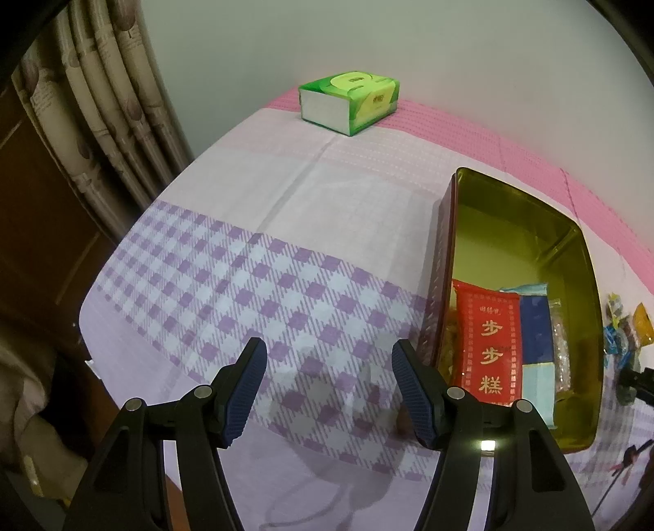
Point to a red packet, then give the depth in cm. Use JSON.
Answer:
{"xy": [489, 343], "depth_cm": 13.7}

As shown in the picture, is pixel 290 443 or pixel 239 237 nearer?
pixel 290 443

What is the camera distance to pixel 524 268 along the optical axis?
0.654ft

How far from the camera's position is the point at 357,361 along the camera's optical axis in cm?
16.7

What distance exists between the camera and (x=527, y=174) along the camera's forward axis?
28.0 centimetres

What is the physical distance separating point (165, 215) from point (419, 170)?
1.002 ft

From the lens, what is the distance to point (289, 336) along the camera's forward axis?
176mm

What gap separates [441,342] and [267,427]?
0.408 ft

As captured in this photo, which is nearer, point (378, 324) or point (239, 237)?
point (378, 324)

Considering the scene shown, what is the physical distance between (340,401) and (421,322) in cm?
8.4

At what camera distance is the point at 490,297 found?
0.154m

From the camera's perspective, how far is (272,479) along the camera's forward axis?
0.128 m

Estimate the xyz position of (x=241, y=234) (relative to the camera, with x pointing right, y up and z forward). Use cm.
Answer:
(-8.2, 4.0, 22.5)

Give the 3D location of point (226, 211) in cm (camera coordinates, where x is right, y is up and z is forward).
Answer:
(-10.5, 6.8, 24.1)

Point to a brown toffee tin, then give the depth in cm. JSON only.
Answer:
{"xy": [446, 245], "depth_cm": 16.8}

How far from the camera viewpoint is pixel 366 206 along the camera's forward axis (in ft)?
0.776

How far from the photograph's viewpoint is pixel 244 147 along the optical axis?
300mm

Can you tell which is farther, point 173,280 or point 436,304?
point 173,280

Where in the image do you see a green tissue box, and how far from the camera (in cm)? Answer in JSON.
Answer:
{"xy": [350, 102], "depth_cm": 26.1}

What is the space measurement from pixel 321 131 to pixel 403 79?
220 millimetres
